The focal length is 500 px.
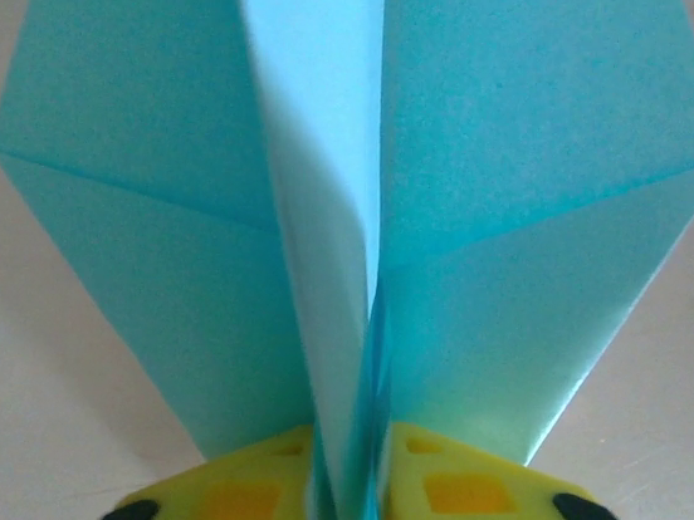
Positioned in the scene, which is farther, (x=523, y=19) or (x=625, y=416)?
(x=625, y=416)

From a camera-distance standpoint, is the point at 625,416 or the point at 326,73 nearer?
the point at 326,73

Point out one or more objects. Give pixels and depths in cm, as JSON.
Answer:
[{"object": "creased paper plane", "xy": [497, 151], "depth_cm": 8.6}]

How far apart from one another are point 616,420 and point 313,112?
89 mm

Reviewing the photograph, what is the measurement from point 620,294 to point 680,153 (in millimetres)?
28

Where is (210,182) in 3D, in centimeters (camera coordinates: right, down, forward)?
(-2.4, -1.3, 8.6)

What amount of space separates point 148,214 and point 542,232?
2.81 inches

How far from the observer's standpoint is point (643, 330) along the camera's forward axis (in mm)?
100

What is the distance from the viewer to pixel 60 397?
9.6 centimetres

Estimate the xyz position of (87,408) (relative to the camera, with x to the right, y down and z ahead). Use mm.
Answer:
(-51, 29, 97)

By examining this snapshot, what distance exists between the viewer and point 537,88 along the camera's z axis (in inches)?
3.33

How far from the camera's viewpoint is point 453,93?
8.3 cm

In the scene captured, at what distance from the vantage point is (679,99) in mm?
88

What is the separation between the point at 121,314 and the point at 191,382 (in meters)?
0.02

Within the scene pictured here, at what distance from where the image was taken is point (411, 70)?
0.08 m

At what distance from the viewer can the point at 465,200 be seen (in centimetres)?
8.8

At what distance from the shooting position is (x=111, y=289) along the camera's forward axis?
0.298ft
